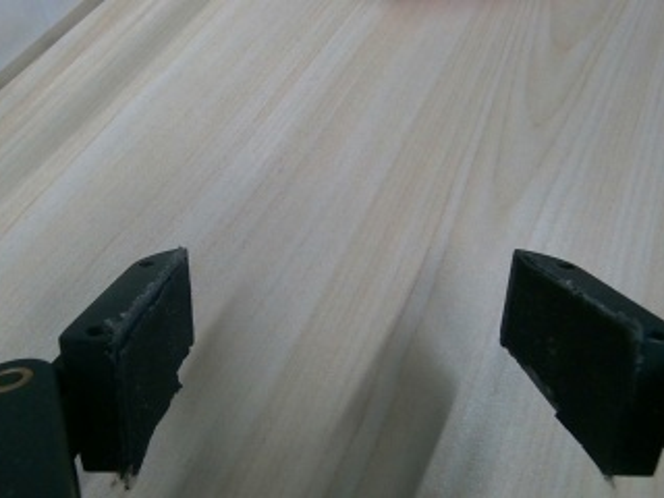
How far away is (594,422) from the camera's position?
74 mm

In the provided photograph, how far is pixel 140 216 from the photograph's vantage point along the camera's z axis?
12.5 centimetres

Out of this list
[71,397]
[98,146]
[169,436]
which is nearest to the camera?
[71,397]

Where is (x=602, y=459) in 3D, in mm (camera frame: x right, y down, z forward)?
(42, 33, 72)

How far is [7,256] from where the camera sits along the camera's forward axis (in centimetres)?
11.5

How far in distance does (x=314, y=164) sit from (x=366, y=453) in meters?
0.083

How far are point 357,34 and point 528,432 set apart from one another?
14.1 cm

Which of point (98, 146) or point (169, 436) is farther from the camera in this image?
point (98, 146)

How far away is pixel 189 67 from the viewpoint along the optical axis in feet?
0.488

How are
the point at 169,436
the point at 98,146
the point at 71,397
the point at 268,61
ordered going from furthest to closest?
the point at 268,61 > the point at 98,146 > the point at 169,436 > the point at 71,397

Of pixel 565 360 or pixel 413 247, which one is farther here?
pixel 413 247

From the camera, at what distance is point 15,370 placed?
62mm

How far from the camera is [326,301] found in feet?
0.404

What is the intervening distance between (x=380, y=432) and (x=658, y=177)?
5.15 inches

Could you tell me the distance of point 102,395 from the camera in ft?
0.205

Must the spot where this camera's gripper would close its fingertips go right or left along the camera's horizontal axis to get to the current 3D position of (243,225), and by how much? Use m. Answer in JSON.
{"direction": "left", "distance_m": 0.029}

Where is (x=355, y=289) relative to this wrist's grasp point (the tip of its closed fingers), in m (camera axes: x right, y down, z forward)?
(0.003, 0.004, 0.012)

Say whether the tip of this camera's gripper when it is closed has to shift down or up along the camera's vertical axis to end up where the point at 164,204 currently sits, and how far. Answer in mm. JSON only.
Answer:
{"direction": "up", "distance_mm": 20}

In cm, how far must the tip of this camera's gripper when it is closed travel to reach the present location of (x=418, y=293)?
2.5

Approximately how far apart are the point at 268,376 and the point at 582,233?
0.349 feet

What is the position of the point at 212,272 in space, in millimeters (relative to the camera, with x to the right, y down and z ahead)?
(-33, 6, 122)

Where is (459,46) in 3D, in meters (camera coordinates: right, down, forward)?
(0.048, -0.076, 0.171)

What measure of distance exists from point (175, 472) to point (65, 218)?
0.074 meters

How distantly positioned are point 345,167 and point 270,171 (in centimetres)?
2.3

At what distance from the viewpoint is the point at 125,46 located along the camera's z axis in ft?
0.487

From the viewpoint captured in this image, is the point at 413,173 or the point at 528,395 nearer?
the point at 528,395

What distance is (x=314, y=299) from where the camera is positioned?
0.123 metres
